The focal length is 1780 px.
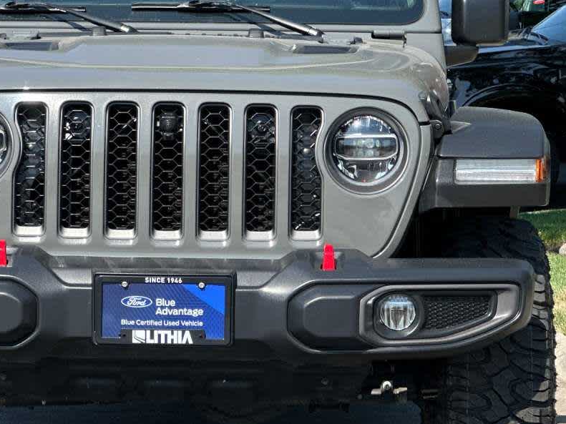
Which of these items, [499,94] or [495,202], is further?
[499,94]

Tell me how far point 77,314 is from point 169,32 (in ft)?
5.30

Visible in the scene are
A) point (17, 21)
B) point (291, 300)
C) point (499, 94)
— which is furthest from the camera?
point (499, 94)

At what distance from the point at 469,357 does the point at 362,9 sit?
1.69 meters

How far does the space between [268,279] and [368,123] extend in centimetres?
58

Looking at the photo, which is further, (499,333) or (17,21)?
(17,21)

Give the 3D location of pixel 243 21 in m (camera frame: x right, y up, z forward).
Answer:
(-0.14, 0.66, 6.17)

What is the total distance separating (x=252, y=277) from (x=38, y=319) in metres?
0.58

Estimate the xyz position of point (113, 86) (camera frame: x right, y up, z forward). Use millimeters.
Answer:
(-469, 349, 4905)

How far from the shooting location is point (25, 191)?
497 centimetres

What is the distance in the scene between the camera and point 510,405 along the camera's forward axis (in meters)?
5.18

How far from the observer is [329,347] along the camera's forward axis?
476 cm

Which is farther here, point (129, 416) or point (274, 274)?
point (129, 416)

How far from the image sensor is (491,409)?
203 inches

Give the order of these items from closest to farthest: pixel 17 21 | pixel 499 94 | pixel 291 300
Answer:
pixel 291 300, pixel 17 21, pixel 499 94

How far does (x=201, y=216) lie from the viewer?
16.3 feet

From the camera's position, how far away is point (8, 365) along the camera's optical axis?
16.3 ft

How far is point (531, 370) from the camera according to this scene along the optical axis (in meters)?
5.19

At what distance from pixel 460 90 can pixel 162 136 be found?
387 inches

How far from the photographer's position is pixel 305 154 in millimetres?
4997

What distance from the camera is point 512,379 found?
17.0 feet

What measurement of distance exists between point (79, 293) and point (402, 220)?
972mm

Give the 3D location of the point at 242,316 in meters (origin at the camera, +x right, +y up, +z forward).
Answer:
(-0.11, -0.28, 4.74)
